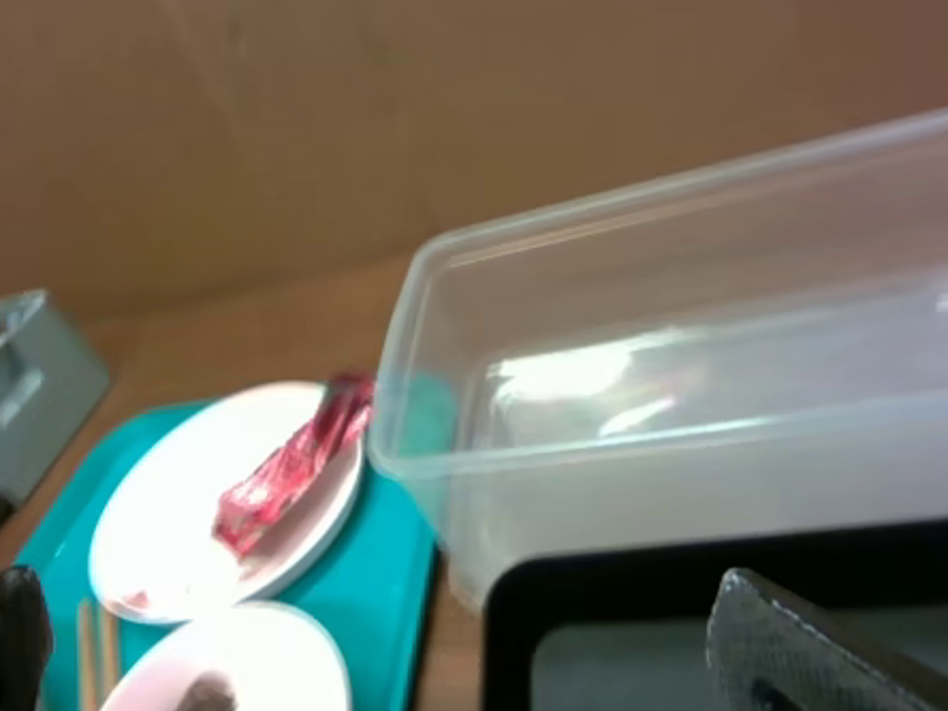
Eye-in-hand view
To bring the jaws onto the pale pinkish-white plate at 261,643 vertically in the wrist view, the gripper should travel 18.7 centimeters down.
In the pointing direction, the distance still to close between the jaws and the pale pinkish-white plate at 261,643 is 16.5 centimeters.
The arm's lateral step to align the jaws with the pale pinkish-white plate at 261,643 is 5.5 centimeters left.
